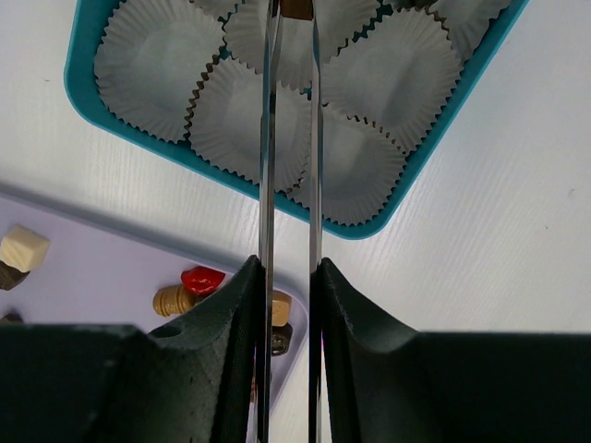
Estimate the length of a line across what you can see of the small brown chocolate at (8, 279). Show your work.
Physical size ≈ 1.9 cm
Opposite edges: (4, 290), (14, 268)
Size in pixels = sqrt((14 - 4)^2 + (290 - 268)^2) = 24 px
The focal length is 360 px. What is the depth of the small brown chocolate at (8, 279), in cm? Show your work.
Distance from the camera = focal length * physical size / size in pixels = 360 * 1.9 / 24 = 28.5 cm
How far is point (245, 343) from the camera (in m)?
0.090
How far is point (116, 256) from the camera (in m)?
0.276
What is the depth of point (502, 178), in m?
0.243
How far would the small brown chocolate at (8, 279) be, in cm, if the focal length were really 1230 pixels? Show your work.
Distance from the camera = focal length * physical size / size in pixels = 1230 * 1.9 / 24 = 97.4 cm
